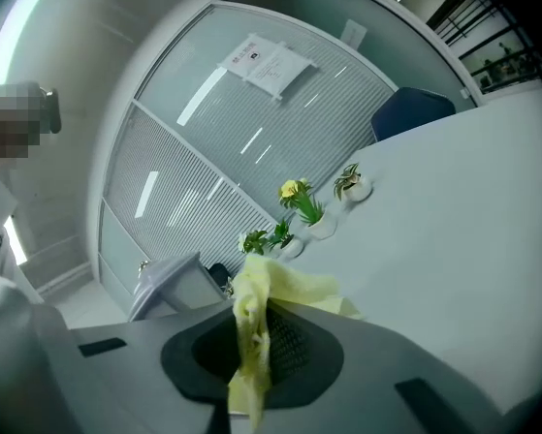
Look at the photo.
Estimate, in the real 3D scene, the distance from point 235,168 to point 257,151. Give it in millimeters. I get 163 mm.
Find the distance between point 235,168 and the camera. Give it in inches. Around 32.7 in.
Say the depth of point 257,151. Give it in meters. About 0.793 m from the camera.
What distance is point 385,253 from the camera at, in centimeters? I'd estimate 16.4 cm.
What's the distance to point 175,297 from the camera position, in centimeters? Estimated at 7.5 cm.
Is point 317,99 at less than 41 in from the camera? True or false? True.
